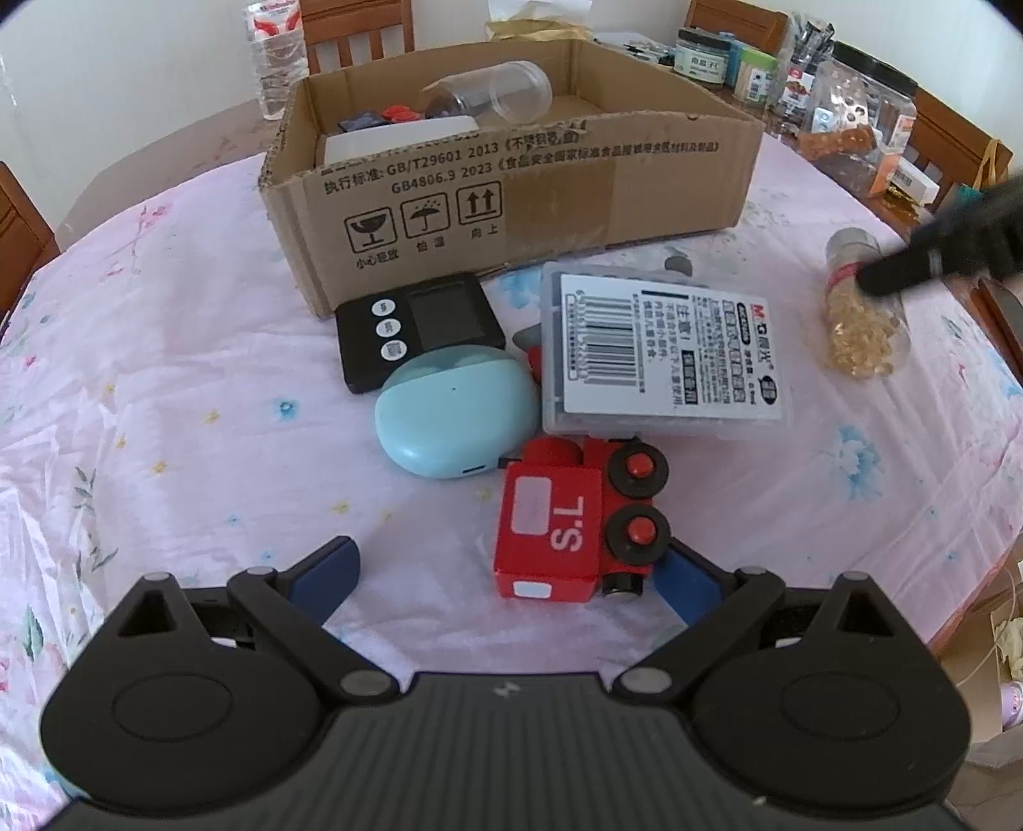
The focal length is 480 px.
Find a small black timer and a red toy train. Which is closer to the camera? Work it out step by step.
Small black timer: pixel (399, 324), depth: about 19.8 cm
Red toy train: pixel (580, 529), depth: about 12.9 cm
Depths: 12.9 < 19.8
Closer to the camera: red toy train
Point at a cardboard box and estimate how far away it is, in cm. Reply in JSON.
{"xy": [637, 154], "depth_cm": 18.9}
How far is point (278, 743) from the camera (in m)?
0.044
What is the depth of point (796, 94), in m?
0.392
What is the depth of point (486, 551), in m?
0.153
